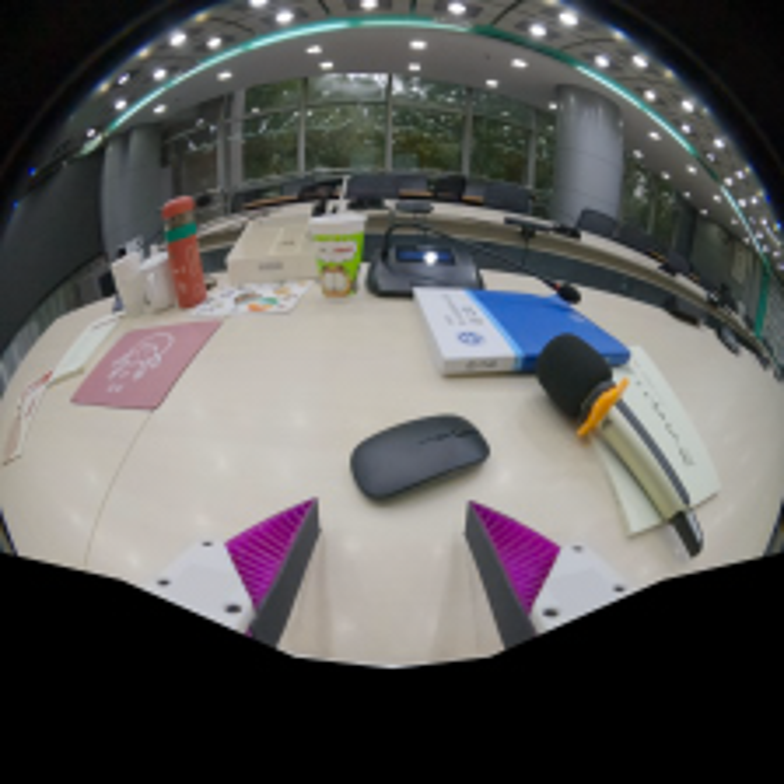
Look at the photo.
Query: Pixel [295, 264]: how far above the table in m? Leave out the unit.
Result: 0.033
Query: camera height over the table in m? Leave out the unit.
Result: 0.202
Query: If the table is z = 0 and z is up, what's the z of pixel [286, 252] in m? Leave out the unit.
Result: 0.054
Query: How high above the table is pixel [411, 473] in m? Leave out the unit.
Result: 0.019
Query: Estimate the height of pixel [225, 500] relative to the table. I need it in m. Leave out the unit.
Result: 0.000
